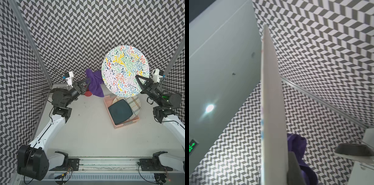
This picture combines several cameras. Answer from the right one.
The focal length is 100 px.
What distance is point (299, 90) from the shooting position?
2.941 ft

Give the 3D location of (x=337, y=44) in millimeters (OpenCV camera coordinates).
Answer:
(229, -185, 451)

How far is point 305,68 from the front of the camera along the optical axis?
26.84 inches

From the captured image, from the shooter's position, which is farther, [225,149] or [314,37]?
[225,149]

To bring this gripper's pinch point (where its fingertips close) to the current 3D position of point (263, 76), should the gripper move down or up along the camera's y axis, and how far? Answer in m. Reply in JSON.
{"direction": "up", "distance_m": 0.063}

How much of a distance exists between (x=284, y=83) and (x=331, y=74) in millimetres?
409

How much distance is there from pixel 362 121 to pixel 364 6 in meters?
0.708

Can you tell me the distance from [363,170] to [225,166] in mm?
843

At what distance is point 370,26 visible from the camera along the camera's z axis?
347mm

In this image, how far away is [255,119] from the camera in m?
0.795

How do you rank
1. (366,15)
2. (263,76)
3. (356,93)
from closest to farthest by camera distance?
(263,76) → (366,15) → (356,93)

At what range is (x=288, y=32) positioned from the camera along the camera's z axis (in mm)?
542

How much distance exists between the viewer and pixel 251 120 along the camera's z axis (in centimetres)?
79.2

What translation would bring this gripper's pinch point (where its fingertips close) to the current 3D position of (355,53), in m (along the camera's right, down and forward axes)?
(0.297, -0.200, 0.348)

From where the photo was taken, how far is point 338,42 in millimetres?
447

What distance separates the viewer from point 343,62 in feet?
1.647

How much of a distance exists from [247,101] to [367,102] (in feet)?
2.590

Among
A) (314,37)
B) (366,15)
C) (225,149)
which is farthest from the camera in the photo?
(225,149)

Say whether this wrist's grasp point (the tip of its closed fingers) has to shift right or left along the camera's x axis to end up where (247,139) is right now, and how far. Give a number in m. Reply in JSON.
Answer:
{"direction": "left", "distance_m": 0.248}

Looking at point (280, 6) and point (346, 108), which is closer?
point (280, 6)

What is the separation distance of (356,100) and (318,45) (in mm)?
388

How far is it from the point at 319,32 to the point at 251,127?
2.291ft

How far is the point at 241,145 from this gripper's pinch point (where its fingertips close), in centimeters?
76.4

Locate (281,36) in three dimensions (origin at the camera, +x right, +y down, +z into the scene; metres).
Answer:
(-0.001, -0.292, 0.588)

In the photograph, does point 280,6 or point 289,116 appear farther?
point 289,116

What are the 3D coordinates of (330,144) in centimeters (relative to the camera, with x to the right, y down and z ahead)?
(33.6, 34.0, 74.3)

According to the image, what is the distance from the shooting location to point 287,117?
2.676ft
